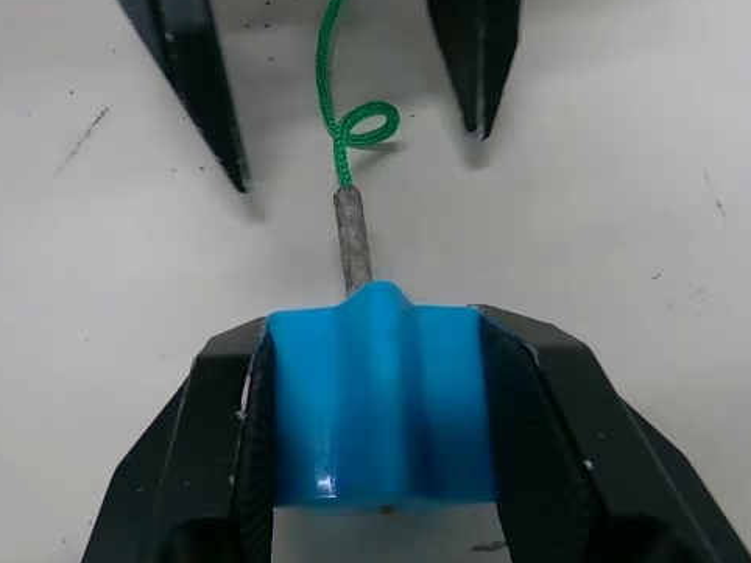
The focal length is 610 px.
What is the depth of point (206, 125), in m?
0.108
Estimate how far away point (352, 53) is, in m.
0.141
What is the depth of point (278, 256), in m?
0.123
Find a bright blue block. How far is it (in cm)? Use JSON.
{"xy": [379, 407], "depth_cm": 8.1}
